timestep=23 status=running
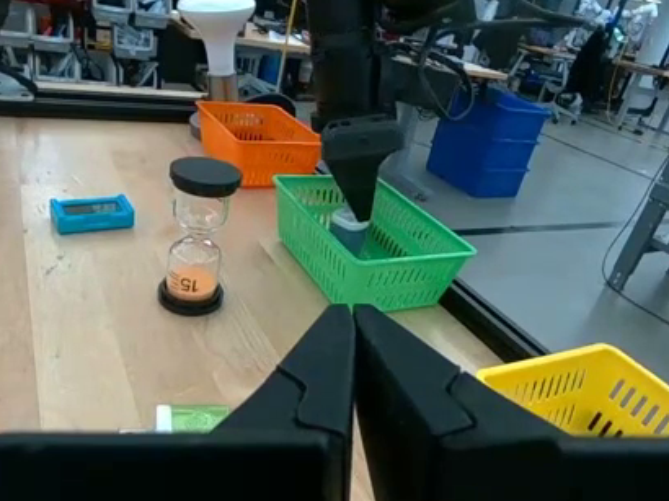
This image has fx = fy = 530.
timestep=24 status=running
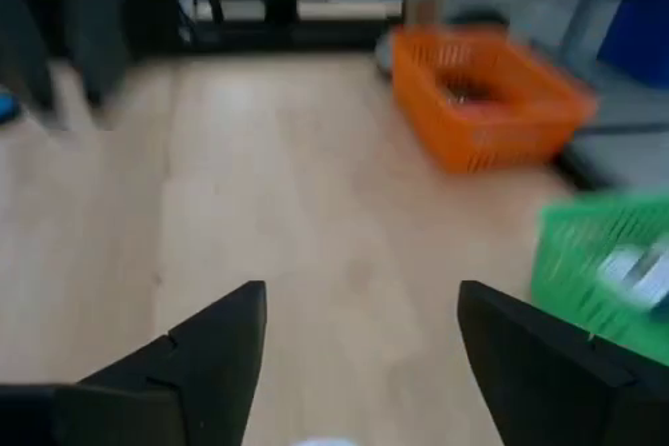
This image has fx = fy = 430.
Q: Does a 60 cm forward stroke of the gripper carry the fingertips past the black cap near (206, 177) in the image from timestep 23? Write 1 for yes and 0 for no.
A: 1
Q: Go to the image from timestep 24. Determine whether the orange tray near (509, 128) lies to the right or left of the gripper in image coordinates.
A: right
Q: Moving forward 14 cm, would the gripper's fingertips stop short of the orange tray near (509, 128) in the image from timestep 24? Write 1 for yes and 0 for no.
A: 1
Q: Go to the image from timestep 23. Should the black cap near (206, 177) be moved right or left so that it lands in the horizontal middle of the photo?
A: right
